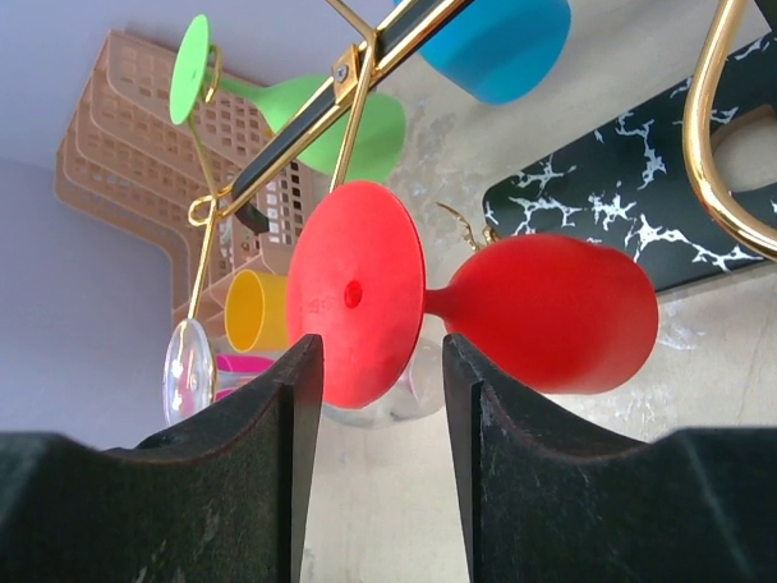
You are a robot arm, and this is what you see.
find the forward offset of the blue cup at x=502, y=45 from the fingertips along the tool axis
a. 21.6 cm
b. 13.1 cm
a
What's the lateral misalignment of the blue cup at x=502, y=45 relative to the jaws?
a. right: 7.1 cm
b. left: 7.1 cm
a
